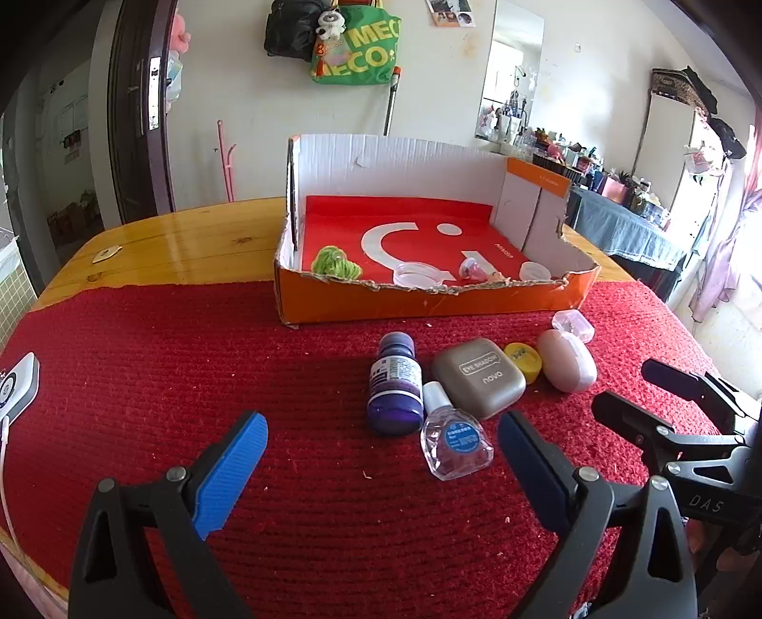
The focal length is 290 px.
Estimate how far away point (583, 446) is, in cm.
14.8
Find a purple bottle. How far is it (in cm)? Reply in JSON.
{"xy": [396, 386], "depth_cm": 14.8}
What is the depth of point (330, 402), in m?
0.166
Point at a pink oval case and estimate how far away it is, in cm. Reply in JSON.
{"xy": [567, 360], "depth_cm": 17.6}
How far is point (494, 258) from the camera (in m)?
0.321
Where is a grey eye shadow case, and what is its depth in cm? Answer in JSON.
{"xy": [479, 376], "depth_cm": 16.5}
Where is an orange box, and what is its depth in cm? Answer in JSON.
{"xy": [429, 300], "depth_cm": 20.8}
